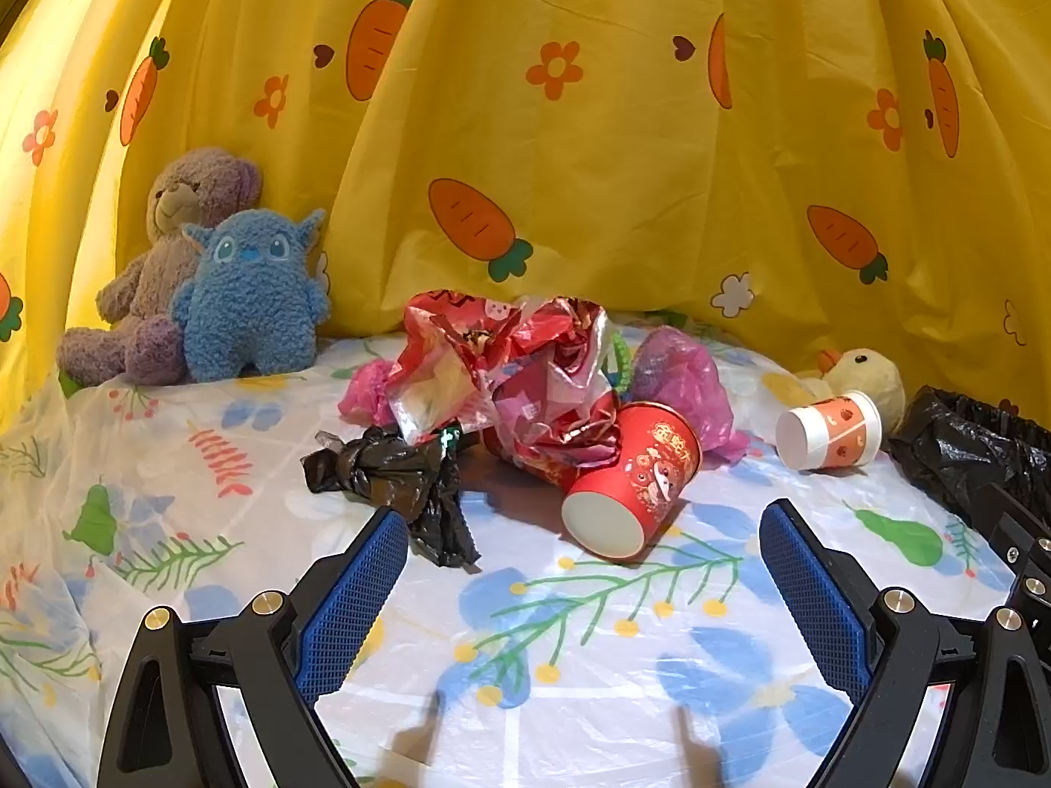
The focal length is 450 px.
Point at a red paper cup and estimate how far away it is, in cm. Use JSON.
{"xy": [616, 508], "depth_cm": 23.1}
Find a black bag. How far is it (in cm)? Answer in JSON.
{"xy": [954, 444], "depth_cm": 29.5}
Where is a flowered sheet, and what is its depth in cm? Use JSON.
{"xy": [546, 712], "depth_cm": 15.5}
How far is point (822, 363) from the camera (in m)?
0.610
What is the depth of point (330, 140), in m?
0.437
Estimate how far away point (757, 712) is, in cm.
15.5
